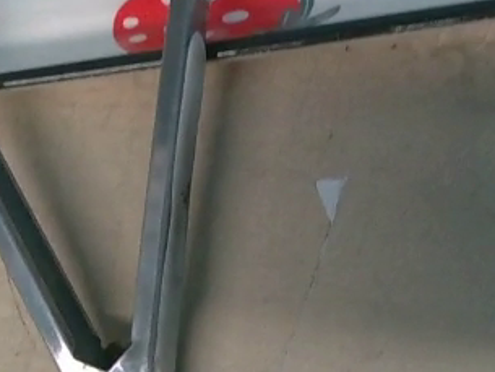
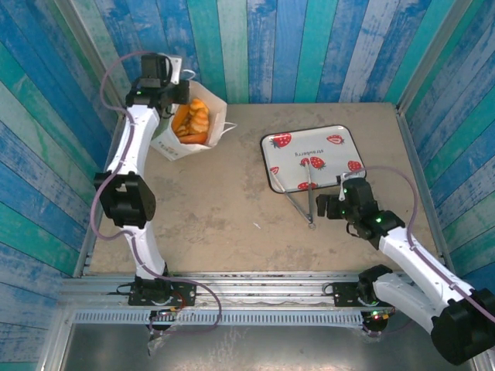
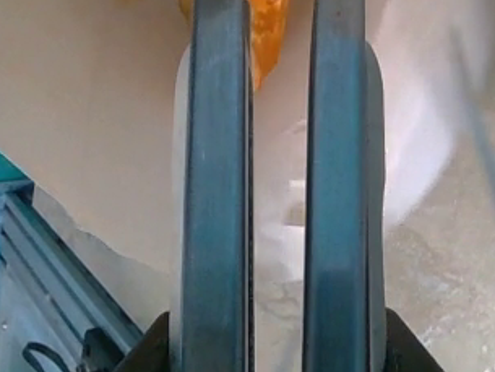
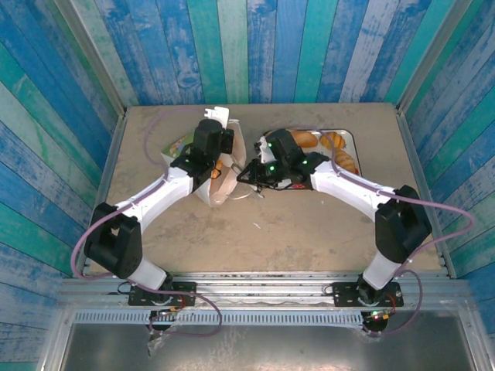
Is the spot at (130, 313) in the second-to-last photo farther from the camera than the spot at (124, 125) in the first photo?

Yes.

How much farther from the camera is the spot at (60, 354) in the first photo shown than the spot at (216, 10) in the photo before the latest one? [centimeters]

10.9

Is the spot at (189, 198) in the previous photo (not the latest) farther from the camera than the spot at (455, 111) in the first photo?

No.

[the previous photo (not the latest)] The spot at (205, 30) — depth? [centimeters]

8.0

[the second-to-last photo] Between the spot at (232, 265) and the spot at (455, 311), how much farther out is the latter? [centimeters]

19.1

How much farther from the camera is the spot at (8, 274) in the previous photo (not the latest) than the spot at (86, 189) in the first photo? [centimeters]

45.6

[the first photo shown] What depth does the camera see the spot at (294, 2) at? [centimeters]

21.5

